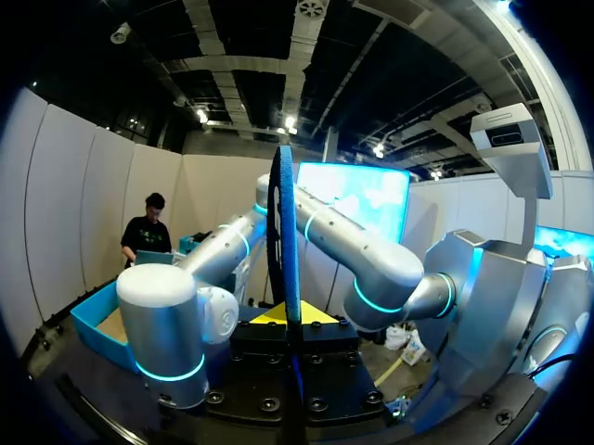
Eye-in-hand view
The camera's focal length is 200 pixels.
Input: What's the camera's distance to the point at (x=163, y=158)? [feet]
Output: 7.1
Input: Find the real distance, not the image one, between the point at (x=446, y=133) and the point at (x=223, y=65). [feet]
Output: 18.2
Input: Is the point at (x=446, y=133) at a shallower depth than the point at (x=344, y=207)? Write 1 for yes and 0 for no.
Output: 0
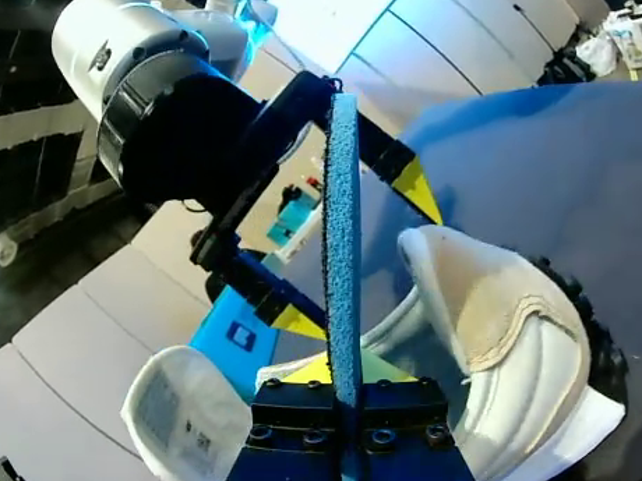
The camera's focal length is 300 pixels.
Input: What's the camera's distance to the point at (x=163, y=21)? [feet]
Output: 0.5
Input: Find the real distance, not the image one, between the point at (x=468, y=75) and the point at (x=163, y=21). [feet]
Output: 7.3
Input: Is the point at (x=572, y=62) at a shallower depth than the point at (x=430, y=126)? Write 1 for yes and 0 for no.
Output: 0
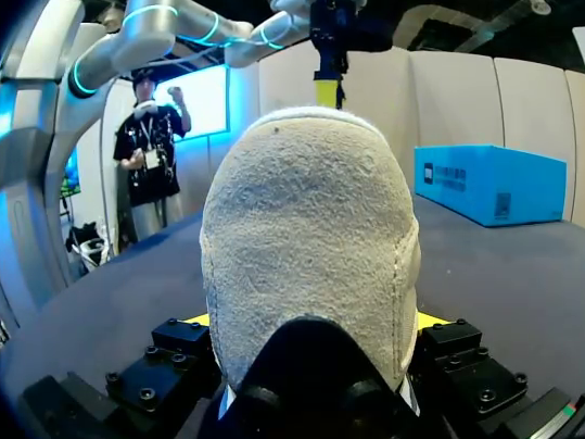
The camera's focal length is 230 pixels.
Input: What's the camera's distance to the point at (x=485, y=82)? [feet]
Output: 3.7
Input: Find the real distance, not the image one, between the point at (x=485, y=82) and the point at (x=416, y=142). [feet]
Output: 3.1
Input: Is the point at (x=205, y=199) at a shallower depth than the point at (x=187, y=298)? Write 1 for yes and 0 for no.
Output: 0
